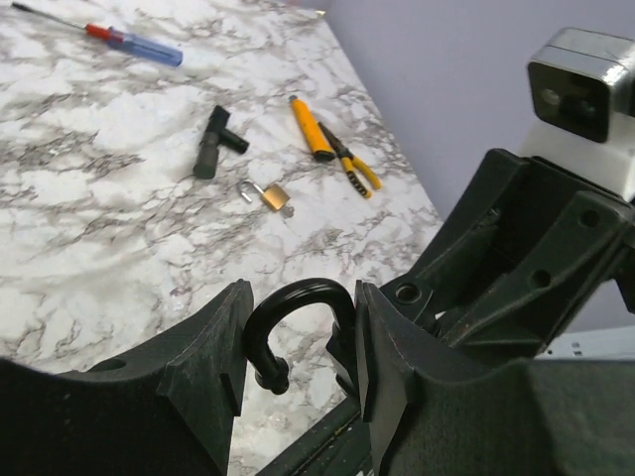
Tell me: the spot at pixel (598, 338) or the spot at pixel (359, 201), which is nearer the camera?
spot at pixel (598, 338)
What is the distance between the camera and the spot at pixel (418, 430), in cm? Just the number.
6.2
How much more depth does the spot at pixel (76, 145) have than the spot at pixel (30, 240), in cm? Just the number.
6.4
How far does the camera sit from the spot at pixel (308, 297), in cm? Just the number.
12.7
